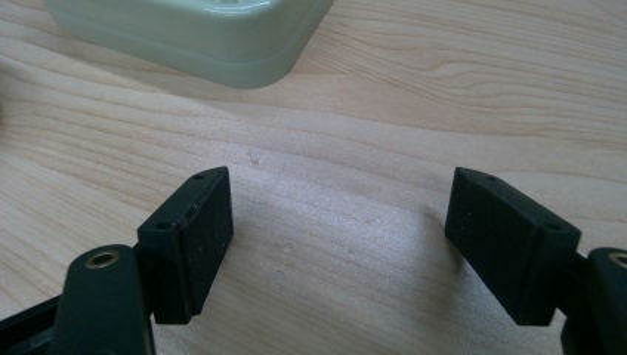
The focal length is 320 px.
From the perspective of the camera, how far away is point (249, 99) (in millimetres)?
131

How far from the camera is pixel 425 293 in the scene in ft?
0.314

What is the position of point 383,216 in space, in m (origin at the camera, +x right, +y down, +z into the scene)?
(0.024, 0.013, 0.107)

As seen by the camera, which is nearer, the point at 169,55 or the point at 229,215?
the point at 229,215

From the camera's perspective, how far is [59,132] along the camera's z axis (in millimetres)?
123

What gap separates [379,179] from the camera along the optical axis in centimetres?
11.4

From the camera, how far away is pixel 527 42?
0.486ft

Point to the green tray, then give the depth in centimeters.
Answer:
[200, 37], 11.7 centimeters

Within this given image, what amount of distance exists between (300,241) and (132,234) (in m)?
0.055

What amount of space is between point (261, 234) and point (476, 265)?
0.063 meters

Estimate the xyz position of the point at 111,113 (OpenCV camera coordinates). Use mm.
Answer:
(-81, -26, 128)

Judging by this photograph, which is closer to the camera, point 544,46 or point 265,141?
point 265,141

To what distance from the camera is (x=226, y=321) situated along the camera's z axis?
0.092m

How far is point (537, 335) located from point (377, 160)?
70 millimetres

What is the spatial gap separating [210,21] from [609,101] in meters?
0.160

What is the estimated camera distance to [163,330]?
3.43 inches

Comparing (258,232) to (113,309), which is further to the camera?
(258,232)

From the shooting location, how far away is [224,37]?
11.4 centimetres
